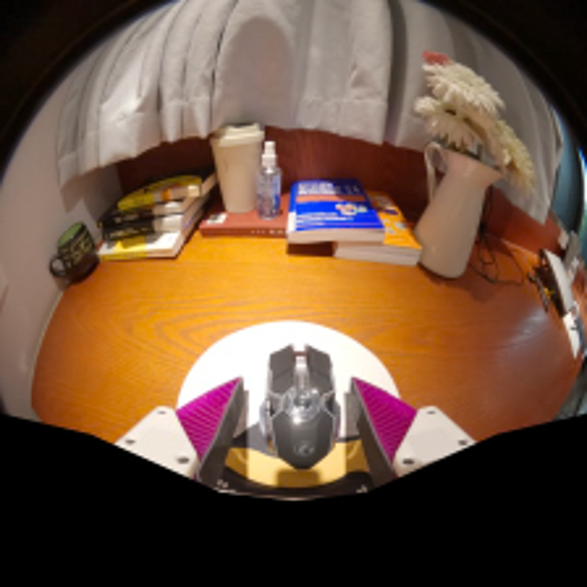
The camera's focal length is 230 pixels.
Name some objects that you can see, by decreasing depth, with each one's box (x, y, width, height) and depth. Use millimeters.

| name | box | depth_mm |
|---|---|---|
| red book | [199, 194, 89, 44] | 386 |
| blue book | [286, 178, 99, 66] | 364 |
| yellow book | [118, 168, 97, 42] | 341 |
| yellow book | [335, 191, 87, 74] | 335 |
| clear spray bottle | [257, 142, 26, 78] | 334 |
| beige travel cup | [210, 123, 55, 89] | 305 |
| white pitcher vase | [414, 142, 87, 136] | 302 |
| white round mouse pad | [176, 320, 222, 118] | 239 |

